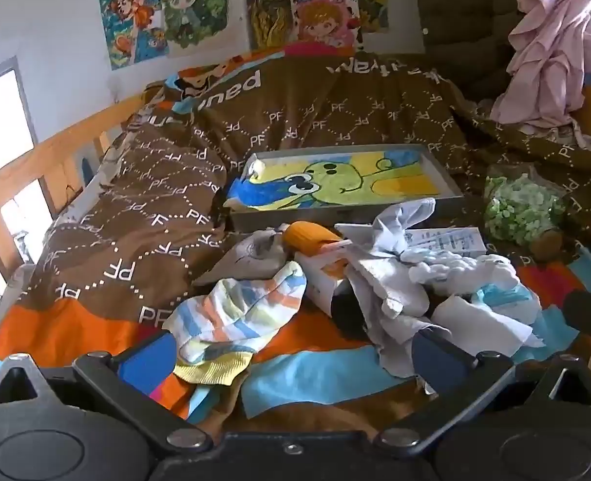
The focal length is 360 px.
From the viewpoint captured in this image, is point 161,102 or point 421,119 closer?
point 421,119

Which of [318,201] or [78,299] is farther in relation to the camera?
[318,201]

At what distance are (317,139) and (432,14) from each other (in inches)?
24.21

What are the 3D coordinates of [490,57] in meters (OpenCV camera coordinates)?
(0.526, -0.495, 0.790)

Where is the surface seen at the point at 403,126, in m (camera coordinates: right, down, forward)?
(0.245, -0.258, 0.774)

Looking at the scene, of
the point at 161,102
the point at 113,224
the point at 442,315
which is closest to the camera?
the point at 442,315

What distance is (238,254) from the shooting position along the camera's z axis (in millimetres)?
389

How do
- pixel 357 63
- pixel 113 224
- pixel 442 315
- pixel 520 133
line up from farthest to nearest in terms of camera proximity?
1. pixel 357 63
2. pixel 520 133
3. pixel 113 224
4. pixel 442 315

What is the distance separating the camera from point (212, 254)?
467mm

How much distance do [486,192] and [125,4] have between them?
138.8 cm

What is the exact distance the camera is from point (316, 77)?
85.5 cm

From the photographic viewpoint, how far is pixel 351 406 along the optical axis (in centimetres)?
26.5

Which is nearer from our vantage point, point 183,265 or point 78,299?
point 78,299

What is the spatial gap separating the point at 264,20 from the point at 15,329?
126.6 cm

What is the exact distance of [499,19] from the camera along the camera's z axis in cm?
70.9

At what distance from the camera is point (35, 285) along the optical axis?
0.34m

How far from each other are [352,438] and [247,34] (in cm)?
139.2

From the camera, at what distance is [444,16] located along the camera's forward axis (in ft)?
2.87

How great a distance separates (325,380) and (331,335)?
0.206 ft

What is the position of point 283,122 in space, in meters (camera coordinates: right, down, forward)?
(-0.027, -0.263, 0.786)

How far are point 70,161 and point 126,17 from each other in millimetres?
852

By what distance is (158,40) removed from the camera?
45.96 inches

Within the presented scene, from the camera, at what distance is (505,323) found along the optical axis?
0.28 meters
